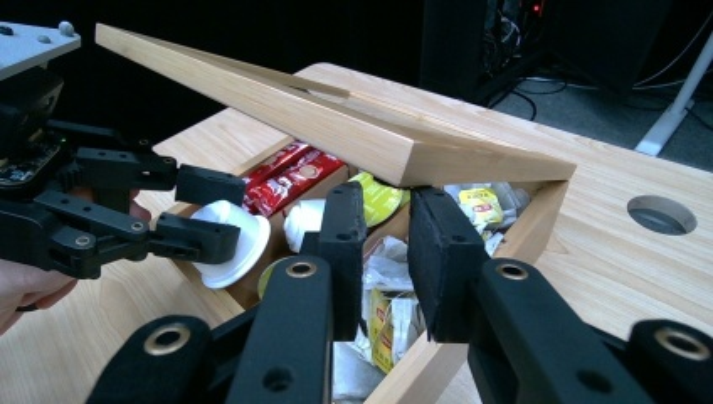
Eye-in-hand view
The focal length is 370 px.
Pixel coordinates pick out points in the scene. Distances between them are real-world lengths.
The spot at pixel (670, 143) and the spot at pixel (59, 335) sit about 70.3 inches from each other.
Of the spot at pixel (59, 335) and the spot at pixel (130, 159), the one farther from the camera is the spot at pixel (59, 335).
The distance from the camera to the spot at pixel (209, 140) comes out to 19.3 inches.
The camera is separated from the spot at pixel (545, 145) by 15.9 inches.
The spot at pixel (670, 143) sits 52.9 inches from the camera.
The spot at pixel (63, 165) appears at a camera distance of 7.4 inches.
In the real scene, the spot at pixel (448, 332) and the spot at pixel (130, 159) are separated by 8.0 inches, point to point.
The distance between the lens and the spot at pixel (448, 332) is 3.1 inches.
